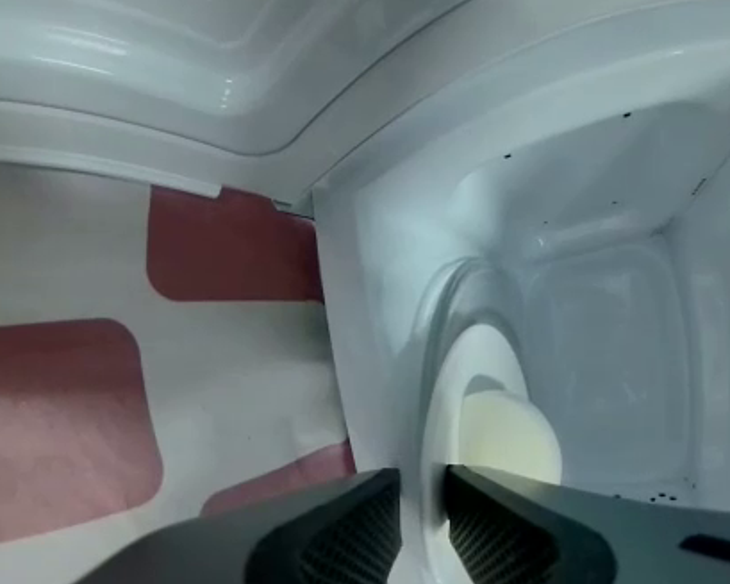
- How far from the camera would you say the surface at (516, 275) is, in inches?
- 9.9 inches.
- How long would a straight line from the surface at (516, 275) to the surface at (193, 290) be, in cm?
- ~26.9 centimeters
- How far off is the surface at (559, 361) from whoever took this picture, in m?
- Approximately 0.244 meters.
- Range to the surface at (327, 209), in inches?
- Roughly 4.8 inches.
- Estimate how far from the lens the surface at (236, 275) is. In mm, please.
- 117 millimeters from the camera.
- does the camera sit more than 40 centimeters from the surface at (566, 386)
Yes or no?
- no
